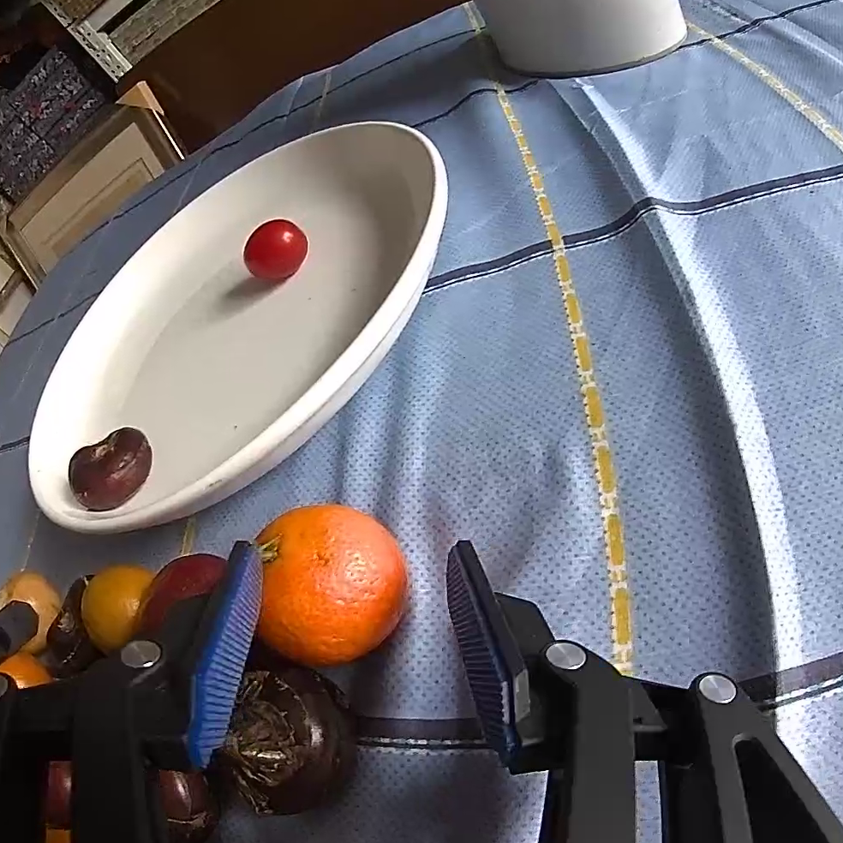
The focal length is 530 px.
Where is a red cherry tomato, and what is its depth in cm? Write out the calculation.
Location: (276, 248)
Endpoints: (255, 278), (294, 224)
Size in the image = √((294 − 255)² + (278 − 224)²) = 67 px
True size ≈ 3.3 cm
Distance = focal length × true size ÷ size in the image = 530 × 3.3 ÷ 67 = 26.1 cm
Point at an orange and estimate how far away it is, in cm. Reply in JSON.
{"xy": [333, 594], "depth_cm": 12.2}
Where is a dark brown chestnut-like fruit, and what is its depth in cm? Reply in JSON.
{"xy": [110, 466], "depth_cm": 20.4}
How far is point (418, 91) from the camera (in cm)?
33.4
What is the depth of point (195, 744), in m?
0.060
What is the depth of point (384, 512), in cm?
16.3
